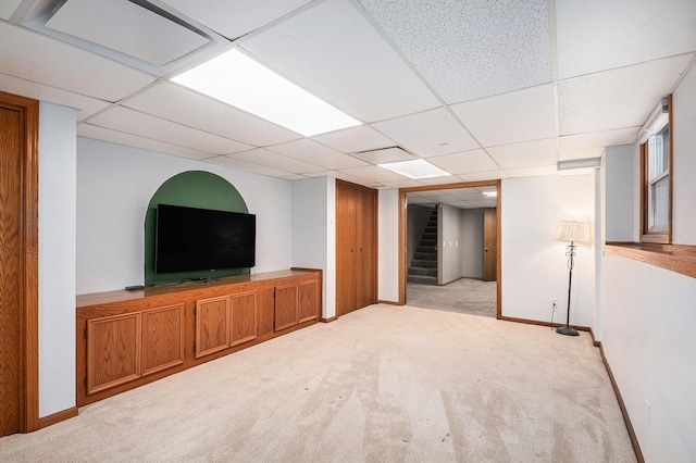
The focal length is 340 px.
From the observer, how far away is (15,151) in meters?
2.39

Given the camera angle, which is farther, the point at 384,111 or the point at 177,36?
the point at 384,111

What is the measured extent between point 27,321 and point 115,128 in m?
1.69

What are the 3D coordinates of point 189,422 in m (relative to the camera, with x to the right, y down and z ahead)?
(-1.17, 1.41, 2.50)

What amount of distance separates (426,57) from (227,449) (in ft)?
8.71

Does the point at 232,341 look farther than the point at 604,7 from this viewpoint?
Yes

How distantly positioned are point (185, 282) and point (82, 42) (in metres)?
2.81

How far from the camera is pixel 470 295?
25.4ft

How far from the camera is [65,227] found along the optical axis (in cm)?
258

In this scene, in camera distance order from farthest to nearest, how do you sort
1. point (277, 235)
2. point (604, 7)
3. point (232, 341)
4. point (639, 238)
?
point (277, 235), point (232, 341), point (639, 238), point (604, 7)

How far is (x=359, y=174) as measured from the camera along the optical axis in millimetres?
5148

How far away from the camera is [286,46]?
1704 millimetres

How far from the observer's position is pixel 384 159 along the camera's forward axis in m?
4.08

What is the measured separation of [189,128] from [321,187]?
259cm

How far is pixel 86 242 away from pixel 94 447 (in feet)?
6.28

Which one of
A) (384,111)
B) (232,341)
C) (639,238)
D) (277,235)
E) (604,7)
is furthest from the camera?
(277,235)

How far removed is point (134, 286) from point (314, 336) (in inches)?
88.6

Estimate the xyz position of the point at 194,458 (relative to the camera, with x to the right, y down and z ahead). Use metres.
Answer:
(-0.96, 1.41, 2.10)

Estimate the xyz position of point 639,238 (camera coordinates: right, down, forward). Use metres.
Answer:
(2.82, 0.07, 3.26)

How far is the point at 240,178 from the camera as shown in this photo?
486 centimetres

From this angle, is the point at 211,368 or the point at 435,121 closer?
the point at 435,121

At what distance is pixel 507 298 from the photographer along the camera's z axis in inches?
216

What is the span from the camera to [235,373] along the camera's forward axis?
3375 millimetres
